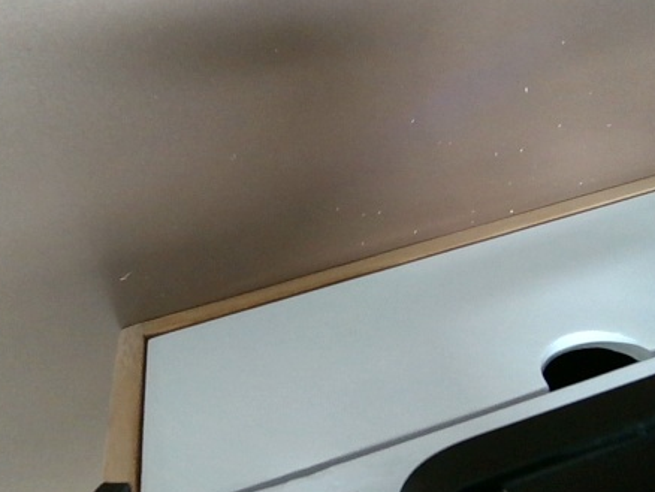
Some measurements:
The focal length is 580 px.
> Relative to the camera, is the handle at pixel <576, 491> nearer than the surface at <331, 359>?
yes
